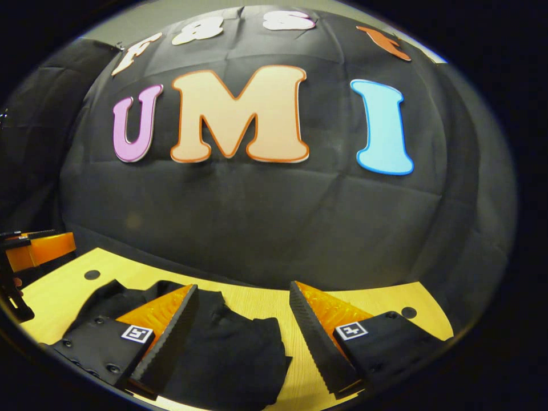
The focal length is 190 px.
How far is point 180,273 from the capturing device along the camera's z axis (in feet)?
1.424

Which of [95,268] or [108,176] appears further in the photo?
[108,176]

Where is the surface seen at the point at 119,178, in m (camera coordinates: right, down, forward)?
(-0.474, -0.113, 0.438)

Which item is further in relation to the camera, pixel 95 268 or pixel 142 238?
pixel 142 238

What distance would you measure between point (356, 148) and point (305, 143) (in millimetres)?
115

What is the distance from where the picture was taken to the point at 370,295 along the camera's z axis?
14.20 inches

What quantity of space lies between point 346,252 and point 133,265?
53.0cm

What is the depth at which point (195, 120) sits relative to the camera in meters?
0.390

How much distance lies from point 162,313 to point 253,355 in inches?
7.41

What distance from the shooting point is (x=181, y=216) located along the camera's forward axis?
41.9 centimetres

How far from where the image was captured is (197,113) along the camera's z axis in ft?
1.266

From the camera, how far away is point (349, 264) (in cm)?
40.0

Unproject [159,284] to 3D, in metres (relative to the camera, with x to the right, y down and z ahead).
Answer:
(-0.225, 0.178, 0.293)

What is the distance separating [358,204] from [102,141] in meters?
0.836

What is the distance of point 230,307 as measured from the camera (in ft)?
0.975

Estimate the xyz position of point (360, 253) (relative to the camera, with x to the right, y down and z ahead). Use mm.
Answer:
(207, 118, 395)

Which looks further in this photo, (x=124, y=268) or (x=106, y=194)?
(x=106, y=194)

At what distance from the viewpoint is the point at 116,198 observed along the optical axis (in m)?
0.445

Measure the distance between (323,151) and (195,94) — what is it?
354 millimetres

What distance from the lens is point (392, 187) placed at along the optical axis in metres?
0.369

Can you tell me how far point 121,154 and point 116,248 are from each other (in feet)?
1.200
